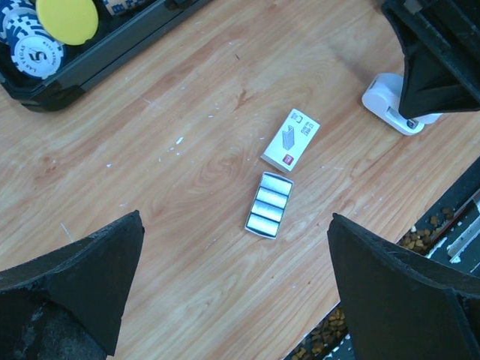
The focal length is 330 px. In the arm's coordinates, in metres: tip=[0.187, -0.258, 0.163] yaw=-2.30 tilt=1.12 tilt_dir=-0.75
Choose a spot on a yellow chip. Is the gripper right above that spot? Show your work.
Yellow chip: at (67, 16)
Where the gripper would land: (229, 239)
Error right in the picture ≈ -0.145 m
Error up in the picture ≈ 0.187 m
Picture right, in the arm's axes = (cos(yaw), sin(yaw)) = (cos(-2.30), sin(-2.30)) = (-0.666, -0.746)
Picture up, in the arm's axes = (-sin(yaw), cos(yaw)) = (0.746, -0.666)
Move = error right · picture right + error up · picture up = -0.145 · (-0.666, -0.746) + 0.187 · (0.746, -0.666) = (0.236, -0.016) m
New position = tip + move = (0.187, -0.258) + (0.236, -0.016) = (0.423, -0.274) m
Distance to move = √(0.236² + (-0.016)²) = 0.237 m
Lined up (within 0.02 m)? 0.237 ≥ 0.02, so no
